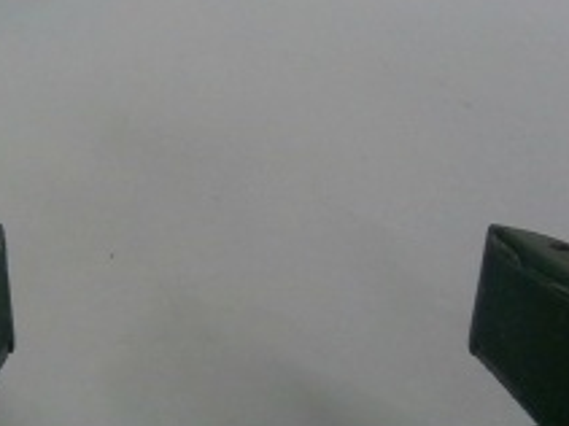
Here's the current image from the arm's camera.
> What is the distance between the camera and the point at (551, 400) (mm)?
84 mm
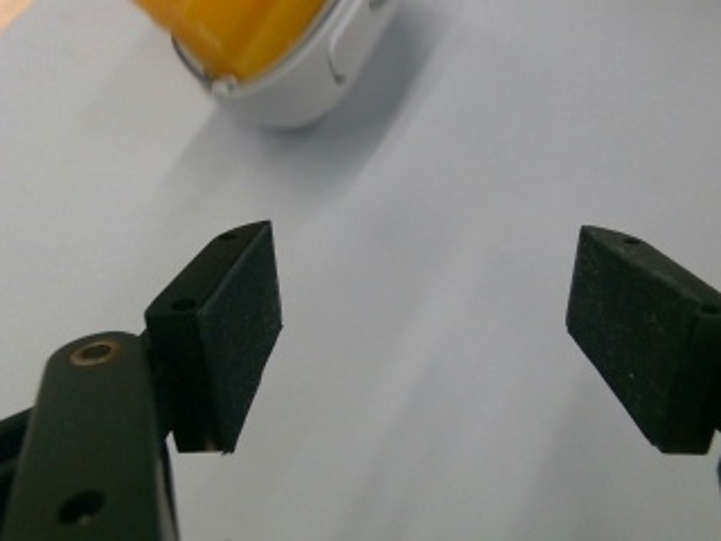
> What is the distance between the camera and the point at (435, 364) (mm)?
210 mm
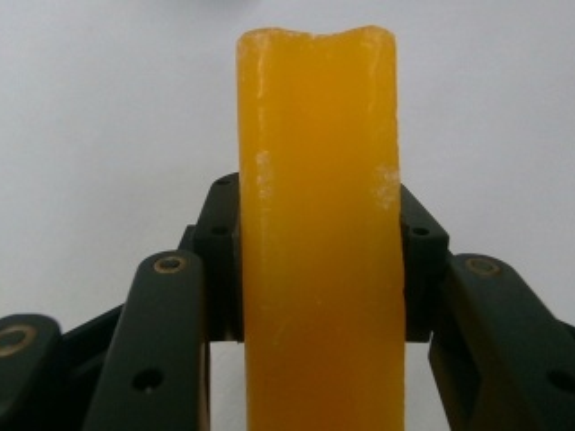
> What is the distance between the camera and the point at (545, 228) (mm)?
187 mm
